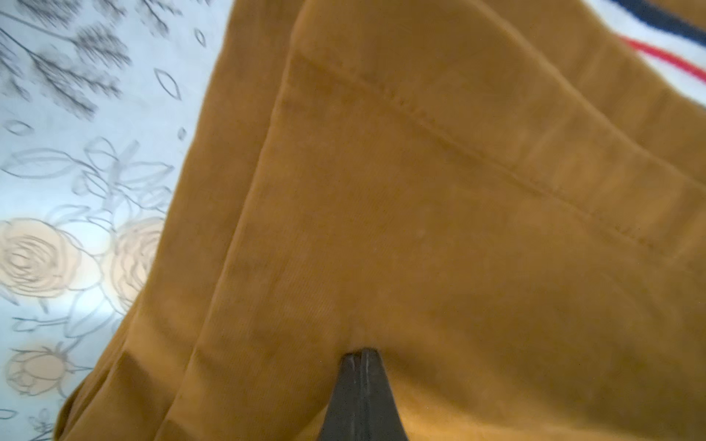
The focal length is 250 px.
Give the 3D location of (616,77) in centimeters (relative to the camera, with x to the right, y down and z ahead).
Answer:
(8.4, -4.3, 8.0)

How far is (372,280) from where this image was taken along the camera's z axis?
0.09 metres

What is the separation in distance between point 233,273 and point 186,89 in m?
0.06

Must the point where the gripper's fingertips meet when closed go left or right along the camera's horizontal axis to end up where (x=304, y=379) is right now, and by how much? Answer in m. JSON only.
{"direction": "left", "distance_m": 0.018}

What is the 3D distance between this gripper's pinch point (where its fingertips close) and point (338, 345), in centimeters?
1.2

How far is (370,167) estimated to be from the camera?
8.0cm

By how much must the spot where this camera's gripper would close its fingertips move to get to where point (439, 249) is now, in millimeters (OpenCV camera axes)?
(30, -40, -5)

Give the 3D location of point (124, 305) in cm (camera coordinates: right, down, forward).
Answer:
(-8.5, 3.0, 9.1)

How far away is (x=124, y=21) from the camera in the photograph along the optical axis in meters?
0.08

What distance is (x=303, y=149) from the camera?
7.8cm

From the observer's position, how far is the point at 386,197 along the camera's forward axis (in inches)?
3.27

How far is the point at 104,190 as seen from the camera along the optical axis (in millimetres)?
85

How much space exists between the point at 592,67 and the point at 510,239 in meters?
0.06

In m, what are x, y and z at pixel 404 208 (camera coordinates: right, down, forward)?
(0.017, -0.004, 0.085)

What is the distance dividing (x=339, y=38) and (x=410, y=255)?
0.07 meters

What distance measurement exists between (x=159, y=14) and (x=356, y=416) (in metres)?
0.13

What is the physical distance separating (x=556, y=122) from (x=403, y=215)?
56 millimetres

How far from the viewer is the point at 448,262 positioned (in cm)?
9.2

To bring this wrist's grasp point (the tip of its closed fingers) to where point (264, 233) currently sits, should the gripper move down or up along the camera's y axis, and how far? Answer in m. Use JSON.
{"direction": "up", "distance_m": 0.046}

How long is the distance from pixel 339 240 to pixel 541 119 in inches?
2.92

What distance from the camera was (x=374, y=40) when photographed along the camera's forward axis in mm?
70

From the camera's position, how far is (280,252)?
0.08 m
